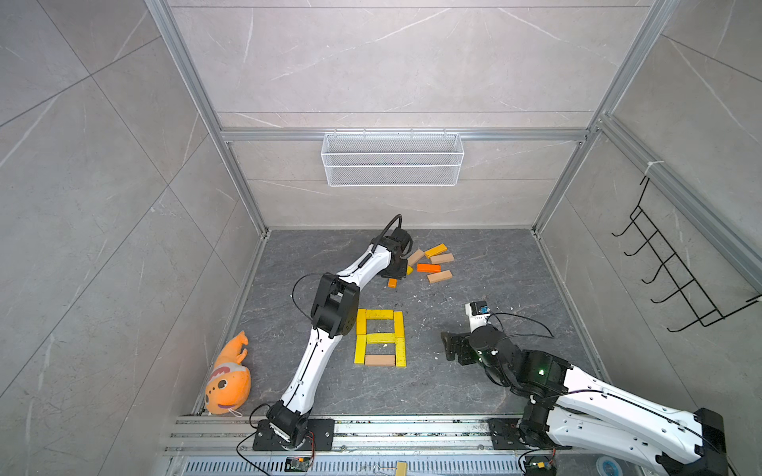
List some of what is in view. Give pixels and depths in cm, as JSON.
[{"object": "lime yellow block long", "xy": [383, 338], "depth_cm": 91.2}, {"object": "tan wooden block", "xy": [370, 360], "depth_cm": 86.9}, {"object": "lime yellow block short", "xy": [398, 316], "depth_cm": 96.0}, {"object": "aluminium base rail", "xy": [402, 446], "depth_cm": 74.5}, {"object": "white wire mesh basket", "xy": [348, 163], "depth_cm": 89.8}, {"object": "aluminium frame post", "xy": [190, 68], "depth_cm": 77.9}]
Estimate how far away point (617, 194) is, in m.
0.86
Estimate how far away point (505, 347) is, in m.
0.54
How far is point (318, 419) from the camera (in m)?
0.78
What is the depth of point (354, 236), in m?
1.21
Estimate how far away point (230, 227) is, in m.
1.03
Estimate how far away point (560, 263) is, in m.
1.15
